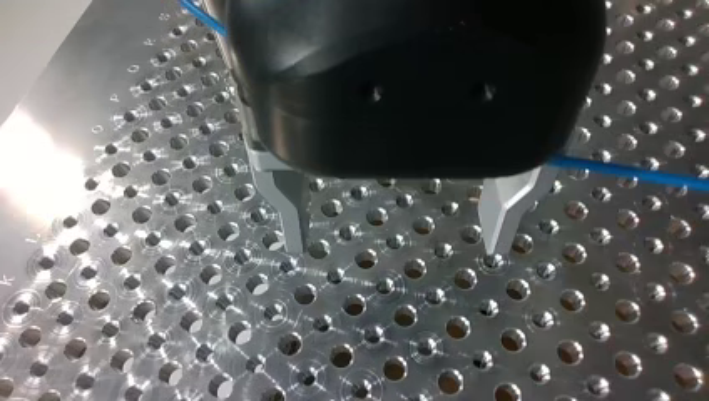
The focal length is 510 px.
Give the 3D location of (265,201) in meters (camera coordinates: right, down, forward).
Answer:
(-0.042, -0.007, 0.223)

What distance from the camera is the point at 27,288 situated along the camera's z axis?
21.0cm

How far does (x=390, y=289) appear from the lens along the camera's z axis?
0.203 metres

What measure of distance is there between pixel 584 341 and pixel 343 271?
0.307 ft

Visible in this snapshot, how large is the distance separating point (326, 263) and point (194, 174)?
7.7 cm

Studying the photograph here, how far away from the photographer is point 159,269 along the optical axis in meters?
0.210

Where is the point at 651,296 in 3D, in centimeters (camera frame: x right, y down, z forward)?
(11.2, 3.1, 19.7)

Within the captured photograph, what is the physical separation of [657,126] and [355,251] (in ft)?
0.490

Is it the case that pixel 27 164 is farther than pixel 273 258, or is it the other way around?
pixel 27 164

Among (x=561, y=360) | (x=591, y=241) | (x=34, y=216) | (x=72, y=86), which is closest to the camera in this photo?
(x=561, y=360)

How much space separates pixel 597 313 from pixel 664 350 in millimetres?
25

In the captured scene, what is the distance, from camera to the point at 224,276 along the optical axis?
8.16 inches

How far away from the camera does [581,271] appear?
200 mm

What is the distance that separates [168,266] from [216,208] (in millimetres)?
32

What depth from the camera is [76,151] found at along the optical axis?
0.794ft

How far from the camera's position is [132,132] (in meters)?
0.246

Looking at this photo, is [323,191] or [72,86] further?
[72,86]

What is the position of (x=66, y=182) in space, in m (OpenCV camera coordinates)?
(-0.135, -0.015, 0.234)

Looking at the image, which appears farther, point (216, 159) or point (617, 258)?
point (216, 159)

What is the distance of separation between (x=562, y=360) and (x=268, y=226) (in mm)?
127

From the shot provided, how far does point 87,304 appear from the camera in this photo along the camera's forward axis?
0.671 ft

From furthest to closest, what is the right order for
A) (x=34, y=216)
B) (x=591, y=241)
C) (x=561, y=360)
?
(x=34, y=216), (x=591, y=241), (x=561, y=360)

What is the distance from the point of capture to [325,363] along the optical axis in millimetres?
188
